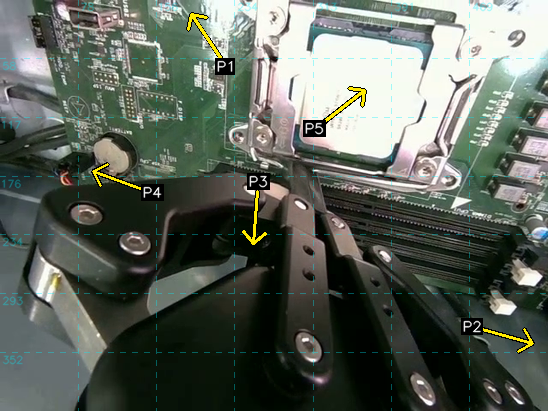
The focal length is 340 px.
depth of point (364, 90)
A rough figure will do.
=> 0.13 meters.
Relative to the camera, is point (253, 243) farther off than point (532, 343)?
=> No.
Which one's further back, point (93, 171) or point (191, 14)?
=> Point (93, 171).
